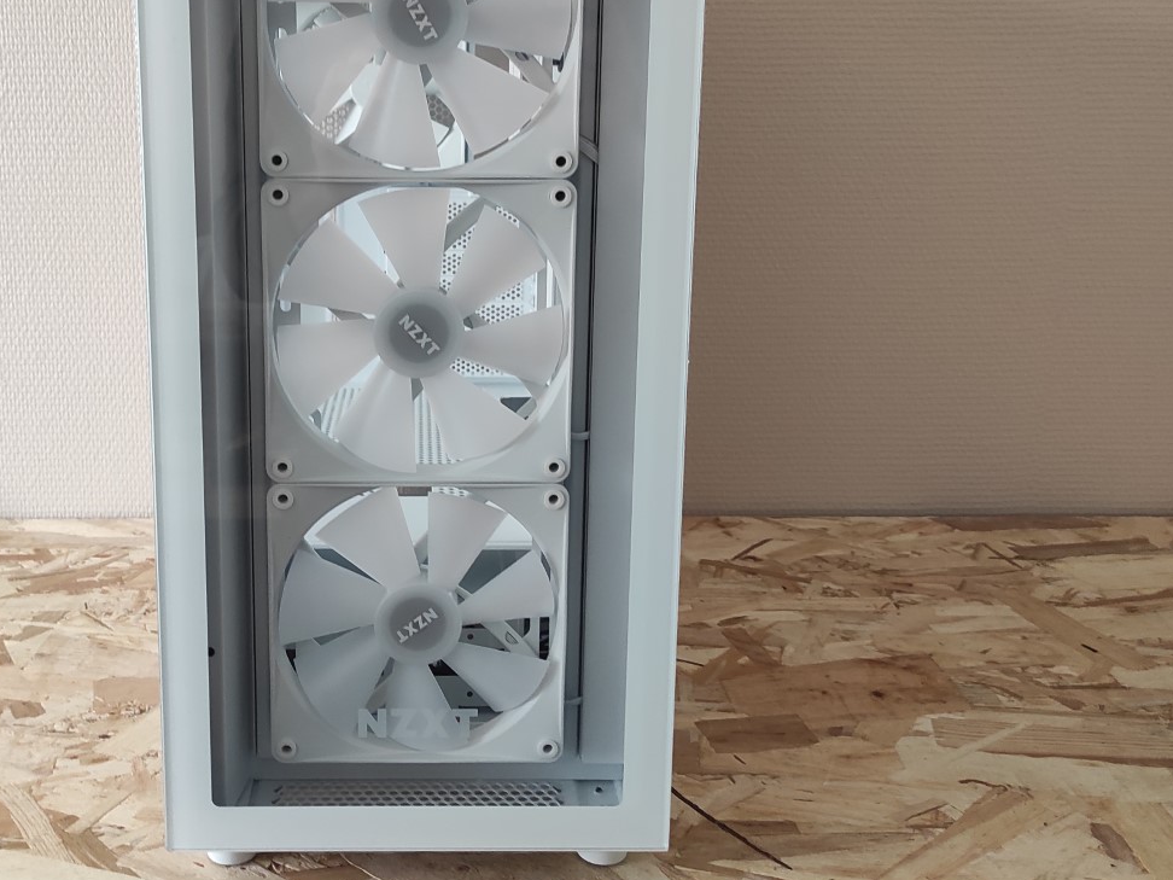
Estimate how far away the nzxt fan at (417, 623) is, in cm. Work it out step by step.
Opposite edges: (278, 609), (556, 609)
Actual span ≈ 13.4 cm
Span in the image = 556 − 278 = 278 px
Focal length ≈ 1260 px
Distance from the camera = focal length × actual span ÷ span in the image = 1260 × 13.4 ÷ 278 = 60.7 cm
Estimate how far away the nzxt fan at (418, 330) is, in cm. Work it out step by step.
Opposite edges: (273, 328), (566, 328)
Actual span ≈ 13.5 cm
Span in the image = 566 − 273 = 293 px
Distance from the camera = focal length × actual span ÷ span in the image = 1260 × 13.5 ÷ 293 = 58.1 cm
